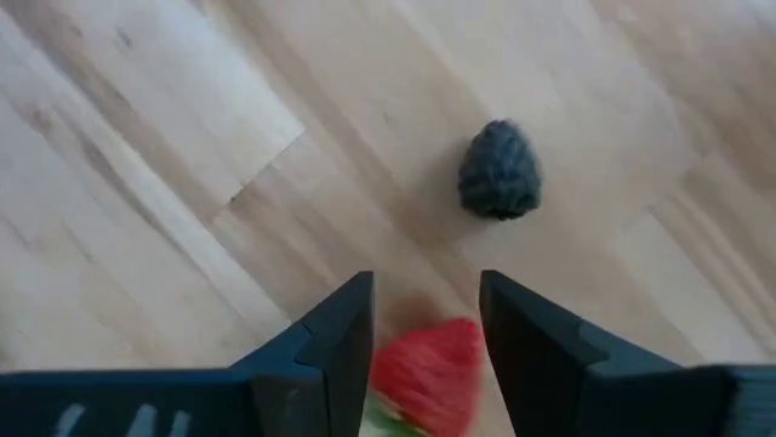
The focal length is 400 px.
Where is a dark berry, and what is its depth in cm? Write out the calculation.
Position in the image: (497, 169)
Endpoints: (498, 219), (503, 120)
Span in the image = √((503 - 498)² + (219 - 120)²) = 99 px
True span ≈ 2.7 cm
Distance = focal length × true span / span in the image = 400 × 2.7 / 99 = 10.9 cm
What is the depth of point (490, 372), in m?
0.128
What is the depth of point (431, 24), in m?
0.122
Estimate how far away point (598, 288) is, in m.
0.128
